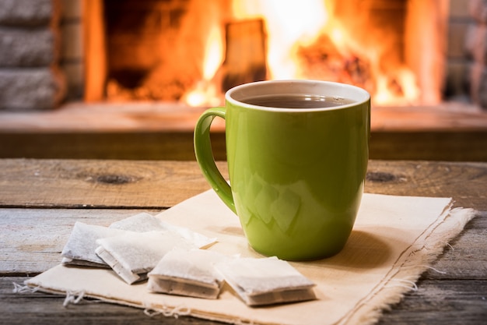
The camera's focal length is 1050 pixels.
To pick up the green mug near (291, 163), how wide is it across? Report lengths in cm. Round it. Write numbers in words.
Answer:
Nine centimetres.
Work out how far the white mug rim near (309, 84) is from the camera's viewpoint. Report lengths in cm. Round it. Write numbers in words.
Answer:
Sixty-three centimetres.
